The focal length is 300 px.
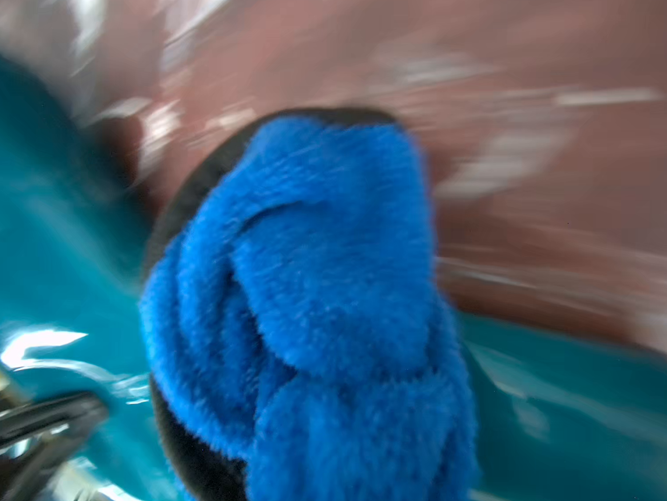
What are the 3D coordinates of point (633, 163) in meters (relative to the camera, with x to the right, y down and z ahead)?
(0.078, -0.021, 0.075)

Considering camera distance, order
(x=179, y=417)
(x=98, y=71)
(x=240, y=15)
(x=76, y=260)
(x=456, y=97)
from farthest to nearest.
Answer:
(x=98, y=71) → (x=76, y=260) → (x=240, y=15) → (x=456, y=97) → (x=179, y=417)

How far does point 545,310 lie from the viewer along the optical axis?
9.5 centimetres

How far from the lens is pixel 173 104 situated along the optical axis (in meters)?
0.15

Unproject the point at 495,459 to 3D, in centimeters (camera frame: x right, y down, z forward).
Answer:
(4.5, 5.4, 8.2)

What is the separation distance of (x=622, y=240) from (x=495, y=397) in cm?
5.4

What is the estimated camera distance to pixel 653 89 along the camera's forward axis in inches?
2.72

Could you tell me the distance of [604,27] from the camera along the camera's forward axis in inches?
2.76

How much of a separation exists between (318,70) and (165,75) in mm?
85

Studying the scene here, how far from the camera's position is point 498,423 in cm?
8.7

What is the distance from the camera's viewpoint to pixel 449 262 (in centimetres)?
10.6

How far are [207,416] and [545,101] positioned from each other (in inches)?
4.42

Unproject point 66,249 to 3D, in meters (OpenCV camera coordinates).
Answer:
(-0.125, 0.000, 0.145)

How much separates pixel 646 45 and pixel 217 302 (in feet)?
0.38

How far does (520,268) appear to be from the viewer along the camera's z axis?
0.10 m

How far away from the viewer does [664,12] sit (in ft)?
0.21

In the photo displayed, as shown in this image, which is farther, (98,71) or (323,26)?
(98,71)

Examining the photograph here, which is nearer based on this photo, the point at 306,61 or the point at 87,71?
the point at 306,61

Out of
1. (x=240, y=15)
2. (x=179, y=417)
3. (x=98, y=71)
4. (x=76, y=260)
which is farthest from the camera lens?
(x=98, y=71)

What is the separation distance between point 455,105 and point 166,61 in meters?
0.13

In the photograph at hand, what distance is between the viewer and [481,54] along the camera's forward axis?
0.08 metres

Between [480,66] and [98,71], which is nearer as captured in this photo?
[480,66]
